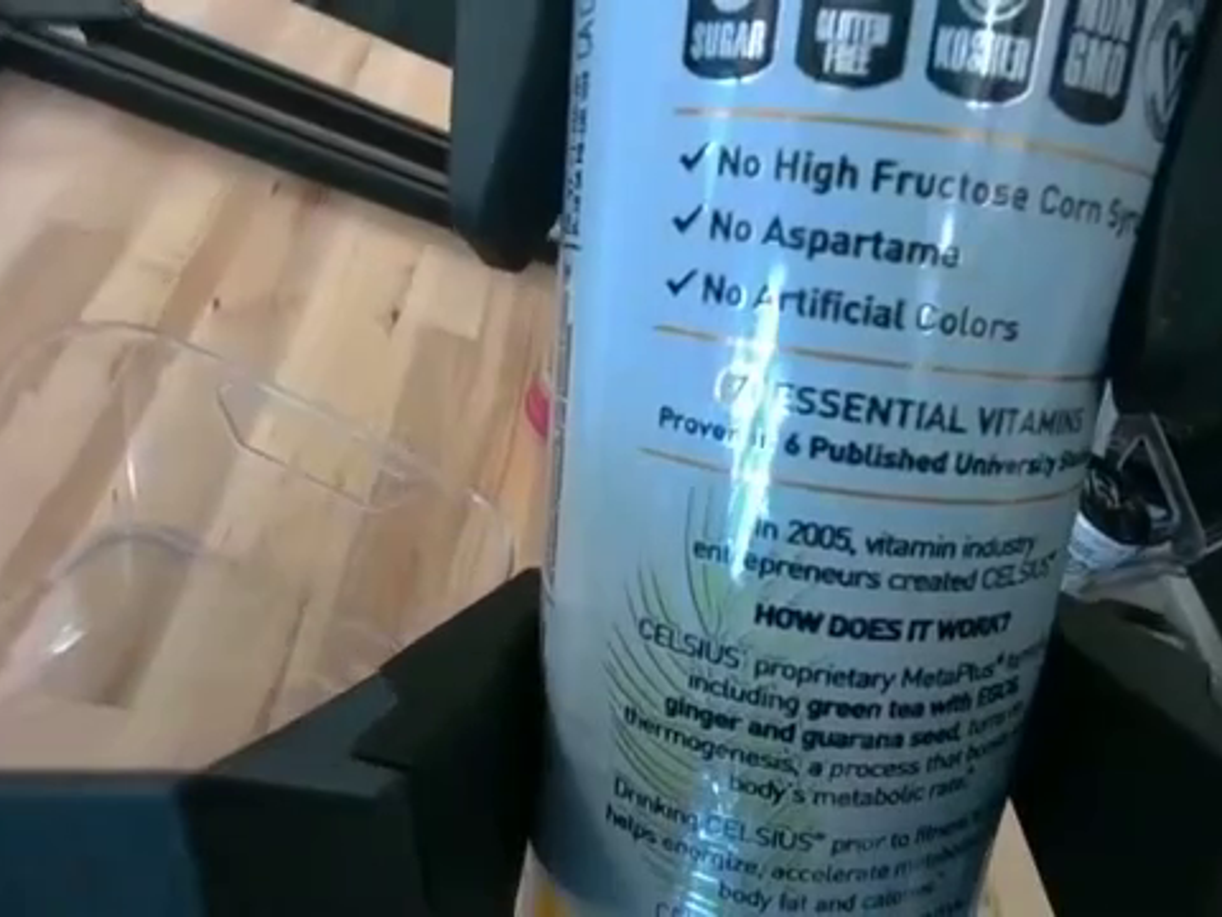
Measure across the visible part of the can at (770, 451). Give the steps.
Real span ~ 4.7 cm
Opposite edges: (554, 438), (1085, 470)
Span in pixels = sqrt((1085 - 554)**2 + (470 - 438)**2) = 532 px
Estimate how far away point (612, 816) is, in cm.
7.6
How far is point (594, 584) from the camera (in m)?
0.073
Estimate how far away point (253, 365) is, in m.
0.408
